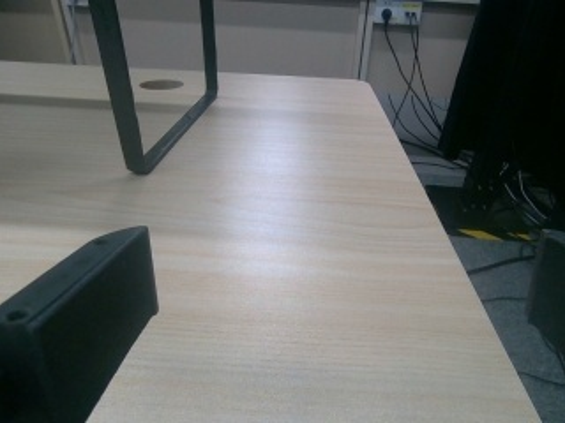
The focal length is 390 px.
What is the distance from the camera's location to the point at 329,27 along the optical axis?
4.429 feet

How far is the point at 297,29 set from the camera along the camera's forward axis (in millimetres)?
1362

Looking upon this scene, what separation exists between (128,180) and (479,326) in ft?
0.67

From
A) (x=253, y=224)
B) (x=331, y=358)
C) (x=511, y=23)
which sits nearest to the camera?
(x=331, y=358)

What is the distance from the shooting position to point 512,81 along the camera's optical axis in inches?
39.78

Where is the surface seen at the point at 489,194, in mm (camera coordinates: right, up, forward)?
(675, 54, 1211)

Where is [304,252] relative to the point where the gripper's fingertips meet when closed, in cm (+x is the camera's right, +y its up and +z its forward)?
(-0.4, -1.3, 6.5)

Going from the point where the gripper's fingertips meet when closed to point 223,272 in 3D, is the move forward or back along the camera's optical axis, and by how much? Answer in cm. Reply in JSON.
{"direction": "forward", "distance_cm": 5.3}

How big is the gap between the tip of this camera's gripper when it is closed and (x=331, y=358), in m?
0.04

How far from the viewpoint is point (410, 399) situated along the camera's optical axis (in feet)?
0.37

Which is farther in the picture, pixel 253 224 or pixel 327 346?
pixel 253 224

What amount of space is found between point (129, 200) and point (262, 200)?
0.240 feet

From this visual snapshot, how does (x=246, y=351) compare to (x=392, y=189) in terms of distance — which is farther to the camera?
(x=392, y=189)

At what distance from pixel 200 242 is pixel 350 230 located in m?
0.07

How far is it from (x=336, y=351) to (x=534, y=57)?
1153 mm

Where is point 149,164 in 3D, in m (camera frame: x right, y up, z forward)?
(-0.082, 0.029, 0.243)

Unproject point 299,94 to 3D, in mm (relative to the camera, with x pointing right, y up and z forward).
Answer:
(19, 128, 419)

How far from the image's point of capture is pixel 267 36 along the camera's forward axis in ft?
4.54

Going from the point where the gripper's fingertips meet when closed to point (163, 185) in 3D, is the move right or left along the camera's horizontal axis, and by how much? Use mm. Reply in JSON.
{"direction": "left", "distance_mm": 86}

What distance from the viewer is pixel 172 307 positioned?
0.15 metres

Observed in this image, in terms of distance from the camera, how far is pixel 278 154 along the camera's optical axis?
0.28 meters

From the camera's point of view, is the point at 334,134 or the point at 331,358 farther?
the point at 334,134

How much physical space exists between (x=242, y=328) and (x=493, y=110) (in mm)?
1190

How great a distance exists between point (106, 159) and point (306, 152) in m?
0.14

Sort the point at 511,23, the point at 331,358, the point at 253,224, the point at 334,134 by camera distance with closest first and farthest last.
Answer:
the point at 331,358 → the point at 253,224 → the point at 334,134 → the point at 511,23

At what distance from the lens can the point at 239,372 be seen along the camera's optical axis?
122mm

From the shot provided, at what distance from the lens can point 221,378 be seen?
0.394 ft
